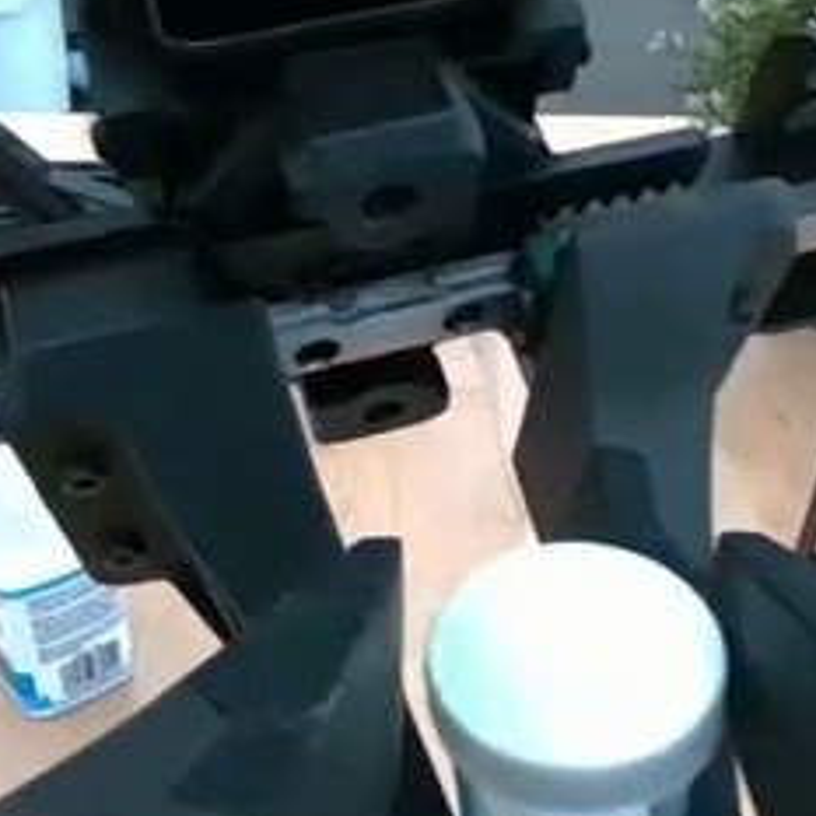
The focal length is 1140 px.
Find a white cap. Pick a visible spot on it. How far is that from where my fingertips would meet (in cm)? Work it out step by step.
Where the fingertips would meet: pixel (556, 575), depth ≈ 10.9 cm
White cap: pixel (579, 667), depth ≈ 10.1 cm
Ahead = object depth - fingertip depth = 10.1 - 10.9 = -0.8 cm
Right of the fingertips ≈ 0.1 cm
Down from the fingertips ≈ 0.7 cm
Straight-line distance = sqrt(ahead^2 + right^2 + down^2) = sqrt((-0.8)^2 + 0.1^2 + 0.7^2) = 1.1 cm
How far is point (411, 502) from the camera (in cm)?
43.5
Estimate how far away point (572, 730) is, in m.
0.10
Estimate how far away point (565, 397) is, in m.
0.14
